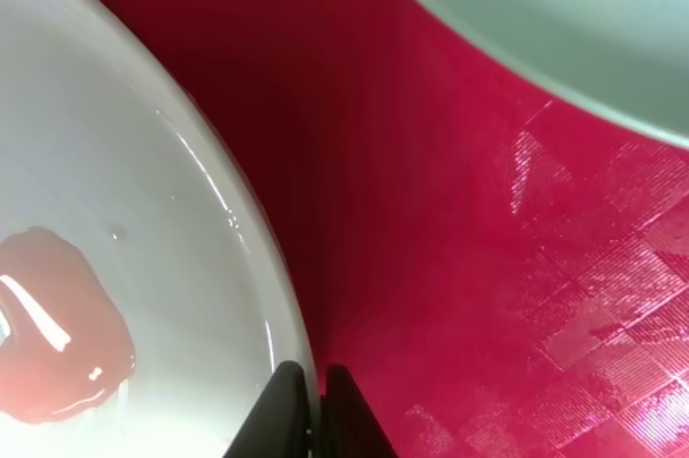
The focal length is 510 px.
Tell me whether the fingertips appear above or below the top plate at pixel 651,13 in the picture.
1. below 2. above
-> 1.
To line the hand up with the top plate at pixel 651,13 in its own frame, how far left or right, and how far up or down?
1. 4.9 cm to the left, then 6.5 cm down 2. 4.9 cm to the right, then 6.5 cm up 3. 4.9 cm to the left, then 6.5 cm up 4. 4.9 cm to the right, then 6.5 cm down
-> 2.
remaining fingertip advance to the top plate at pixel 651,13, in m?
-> 0.006 m
